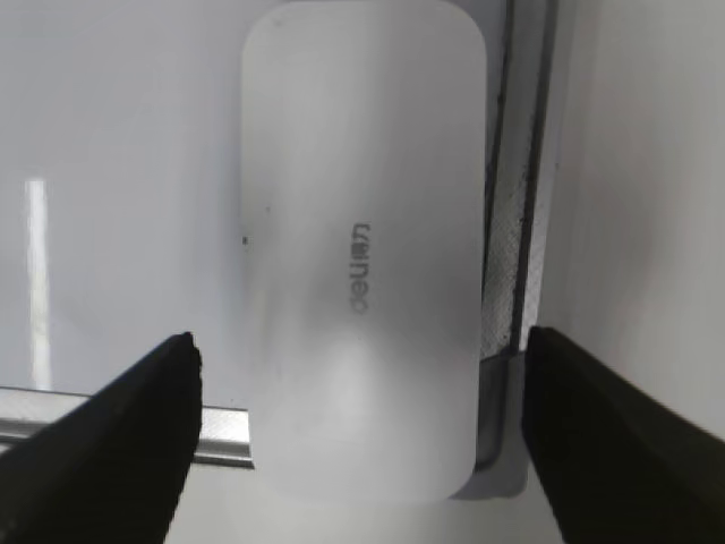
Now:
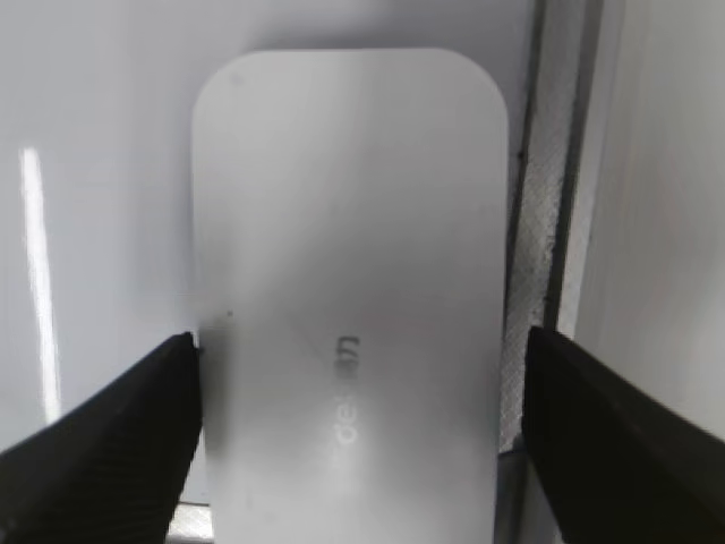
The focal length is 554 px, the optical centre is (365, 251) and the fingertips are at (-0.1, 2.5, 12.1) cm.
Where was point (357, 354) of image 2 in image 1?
[368, 239]
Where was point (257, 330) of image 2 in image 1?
[289, 222]
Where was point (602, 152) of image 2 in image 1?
[565, 97]
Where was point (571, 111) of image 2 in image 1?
[539, 61]
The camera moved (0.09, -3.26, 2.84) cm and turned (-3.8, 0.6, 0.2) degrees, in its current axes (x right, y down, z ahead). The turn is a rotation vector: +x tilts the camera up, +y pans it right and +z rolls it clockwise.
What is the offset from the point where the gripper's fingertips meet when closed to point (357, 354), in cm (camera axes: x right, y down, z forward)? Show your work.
Match in image 1: (368, 239)
Lens distortion: small
Without the rotation = (368, 239) rotated by (3.8, -0.6, -0.2) degrees = (362, 202)
Shift in y = 202 - 354 = -152 px
Pixels from centre = 202 - 251 = -49 px
Depth = (focal length · move down - pixels from centre · move ahead) / shift = (554 · (-3.26) - (-49) · 2.84) / (-152) = (-1806.04 - (-139.16)) / (-152) = -1666.88 / (-152) = 11.0 cm
Right of the camera = (x - centre x) · depth / focal length = (357 - 365) · 11.0 / 554 = -0.2 cm
Down from the camera = (y - centre y) · depth / focal length = (354 - 251) · 11.0 / 554 = 2.0 cm
From the fingertips = (right, down, depth) - fingertips = (-0.2, 2.0, 11.0) - (-0.1, 2.5, 12.1) = (-0.1, -0.5, -1.1) cm
Would closing now pinch that exact spot? yes
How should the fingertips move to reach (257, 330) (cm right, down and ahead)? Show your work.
Match in image 1: (289, 222)
Lens distortion: small
Without the rotation = (289, 222) rotated by (3.8, -0.6, -0.2) degrees = (282, 185)
Shift in y = 185 - 330 = -145 px
Pixels from centre = 185 - 251 = -66 px
Depth = (focal length · move down - pixels from centre · move ahead) / shift = (554 · (-3.26) - (-66) · 2.84) / (-145) = (-1806.04 - (-187.44)) / (-145) = -1618.6 / (-145) = 11.2 cm
Right of the camera = (x - centre x) · depth / focal length = (257 - 365) · 11.2 / 554 = -2.2 cm
Down from the camera = (y - centre y) · depth / focal length = (330 - 251) · 11.2 / 554 = 1.6 cm
From the fingertips = (right, down, depth) - fingertips = (-2.2, 1.6, 11.2) - (-0.1, 2.5, 12.1) = (-2.1, -0.9, -0.9) cm
Would closing now pinch that exact spot? maybe
